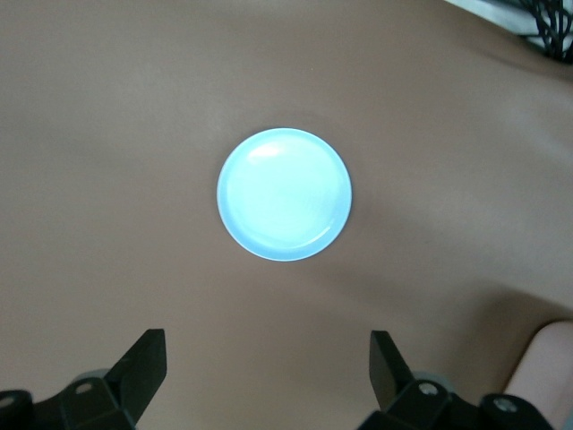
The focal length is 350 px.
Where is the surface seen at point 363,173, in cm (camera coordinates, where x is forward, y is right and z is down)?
(49.6, 10.6, -6.5)

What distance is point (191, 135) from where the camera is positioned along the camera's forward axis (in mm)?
492

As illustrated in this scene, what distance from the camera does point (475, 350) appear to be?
532mm

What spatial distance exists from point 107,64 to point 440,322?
0.61m

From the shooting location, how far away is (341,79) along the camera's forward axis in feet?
1.56

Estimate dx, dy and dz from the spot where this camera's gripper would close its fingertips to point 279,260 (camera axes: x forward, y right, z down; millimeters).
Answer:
(336, -3, -3)

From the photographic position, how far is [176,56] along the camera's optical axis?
477 millimetres

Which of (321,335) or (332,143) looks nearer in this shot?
(332,143)

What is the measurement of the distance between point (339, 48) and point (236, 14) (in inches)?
5.79

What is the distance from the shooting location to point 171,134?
0.49 m

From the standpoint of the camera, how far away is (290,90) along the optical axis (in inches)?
18.92

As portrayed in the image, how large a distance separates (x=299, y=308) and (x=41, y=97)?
1.579 feet

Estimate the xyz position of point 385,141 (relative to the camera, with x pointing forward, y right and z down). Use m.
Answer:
(0.488, 0.135, -0.110)

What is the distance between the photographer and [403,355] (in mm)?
535

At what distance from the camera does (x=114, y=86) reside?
48.4cm

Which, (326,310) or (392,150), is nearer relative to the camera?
(392,150)

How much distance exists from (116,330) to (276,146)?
376 mm

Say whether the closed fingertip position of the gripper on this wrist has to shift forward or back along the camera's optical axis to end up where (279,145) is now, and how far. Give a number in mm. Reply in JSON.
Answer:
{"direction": "forward", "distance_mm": 320}

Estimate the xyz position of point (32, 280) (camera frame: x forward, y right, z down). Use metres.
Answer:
(0.529, -0.395, 0.095)

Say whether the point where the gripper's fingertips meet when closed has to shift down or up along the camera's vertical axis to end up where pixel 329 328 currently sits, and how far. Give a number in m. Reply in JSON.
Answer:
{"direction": "down", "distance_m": 0.105}

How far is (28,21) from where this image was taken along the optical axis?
0.47 metres

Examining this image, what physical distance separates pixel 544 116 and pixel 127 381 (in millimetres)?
581

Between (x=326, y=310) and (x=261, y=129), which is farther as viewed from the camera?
(x=326, y=310)

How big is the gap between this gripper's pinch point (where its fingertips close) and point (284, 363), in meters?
0.41

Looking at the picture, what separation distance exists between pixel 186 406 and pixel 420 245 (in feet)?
1.47
